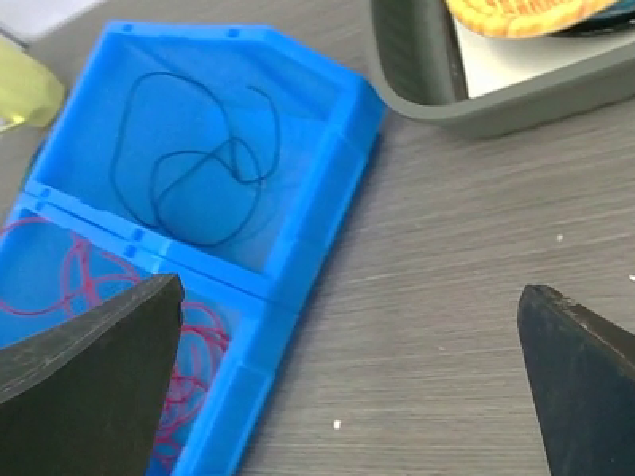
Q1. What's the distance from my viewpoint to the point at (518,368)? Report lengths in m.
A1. 0.325

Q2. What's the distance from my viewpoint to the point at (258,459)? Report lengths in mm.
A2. 409

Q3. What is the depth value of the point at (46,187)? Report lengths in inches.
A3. 18.5

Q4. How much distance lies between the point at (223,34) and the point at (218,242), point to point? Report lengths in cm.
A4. 16.8

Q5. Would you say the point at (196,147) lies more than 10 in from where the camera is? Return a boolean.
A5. True

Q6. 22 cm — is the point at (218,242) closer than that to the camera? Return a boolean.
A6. False

